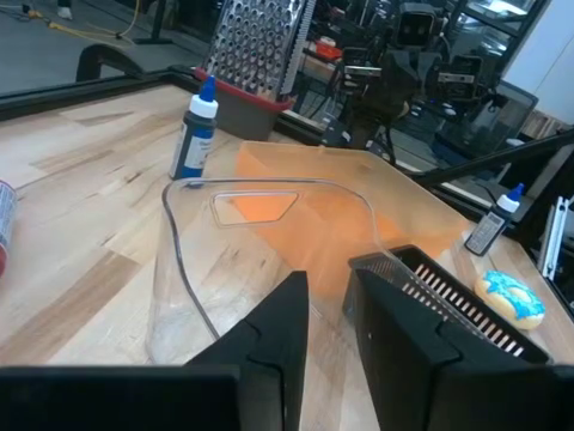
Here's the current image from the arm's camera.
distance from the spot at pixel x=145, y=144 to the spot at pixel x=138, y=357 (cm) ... 31.0
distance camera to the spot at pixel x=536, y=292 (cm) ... 54.7
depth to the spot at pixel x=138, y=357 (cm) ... 24.7
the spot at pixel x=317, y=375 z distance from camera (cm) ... 28.4
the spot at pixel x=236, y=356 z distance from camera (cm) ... 6.0
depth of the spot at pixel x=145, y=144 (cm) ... 48.7
